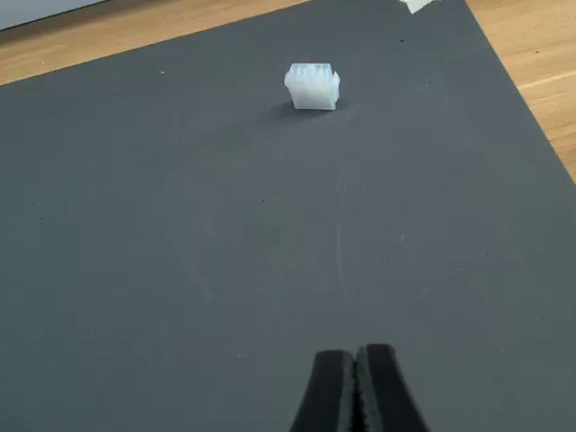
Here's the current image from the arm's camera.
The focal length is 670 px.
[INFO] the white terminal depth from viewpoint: 36.7cm
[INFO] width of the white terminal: 3.1cm
